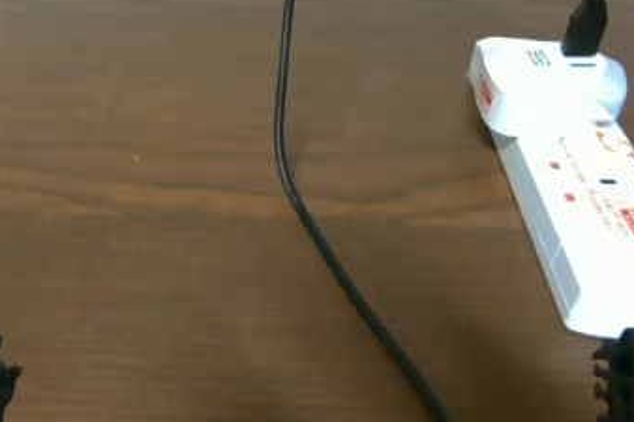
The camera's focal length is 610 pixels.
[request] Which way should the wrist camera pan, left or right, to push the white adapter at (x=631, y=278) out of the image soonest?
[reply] left
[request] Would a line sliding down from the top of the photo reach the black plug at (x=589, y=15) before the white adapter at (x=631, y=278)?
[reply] yes
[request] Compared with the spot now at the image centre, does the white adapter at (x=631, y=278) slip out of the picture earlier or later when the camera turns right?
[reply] later
